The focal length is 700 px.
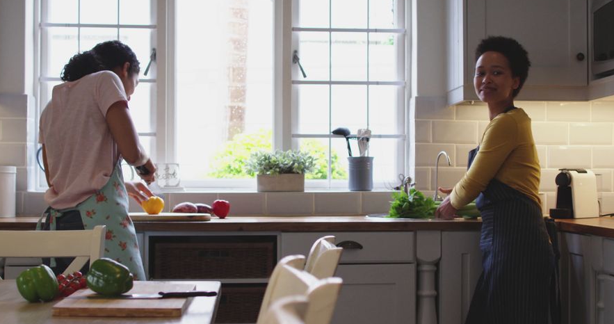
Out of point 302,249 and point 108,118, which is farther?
point 302,249

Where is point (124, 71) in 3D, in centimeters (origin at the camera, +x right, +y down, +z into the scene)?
(-68, -34, 266)

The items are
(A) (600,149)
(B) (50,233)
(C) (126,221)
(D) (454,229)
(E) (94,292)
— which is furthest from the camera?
(A) (600,149)

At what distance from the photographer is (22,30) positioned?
3.63m

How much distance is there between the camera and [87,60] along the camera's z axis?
2548 millimetres

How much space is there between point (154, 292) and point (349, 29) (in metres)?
2.52

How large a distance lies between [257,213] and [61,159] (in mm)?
1337

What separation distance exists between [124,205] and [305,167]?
1.32 m

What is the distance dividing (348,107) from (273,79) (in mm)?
438

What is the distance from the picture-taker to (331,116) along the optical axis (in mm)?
3878

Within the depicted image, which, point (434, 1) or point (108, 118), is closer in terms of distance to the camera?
point (108, 118)

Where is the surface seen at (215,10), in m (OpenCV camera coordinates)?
(-0.51, -0.84, 3.90)

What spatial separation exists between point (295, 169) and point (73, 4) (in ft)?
4.96

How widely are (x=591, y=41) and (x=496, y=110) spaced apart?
85cm

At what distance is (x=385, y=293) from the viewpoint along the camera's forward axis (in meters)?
3.06

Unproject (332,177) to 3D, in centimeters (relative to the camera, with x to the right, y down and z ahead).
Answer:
(14, 9, 386)

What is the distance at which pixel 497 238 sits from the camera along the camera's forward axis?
270 cm

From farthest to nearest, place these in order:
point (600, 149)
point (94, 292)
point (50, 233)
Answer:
1. point (600, 149)
2. point (50, 233)
3. point (94, 292)

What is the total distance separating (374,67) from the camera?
12.8 ft

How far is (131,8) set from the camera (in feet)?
12.6

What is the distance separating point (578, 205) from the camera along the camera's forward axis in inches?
126

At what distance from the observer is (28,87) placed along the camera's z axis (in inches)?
145

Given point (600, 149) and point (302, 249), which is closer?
point (302, 249)
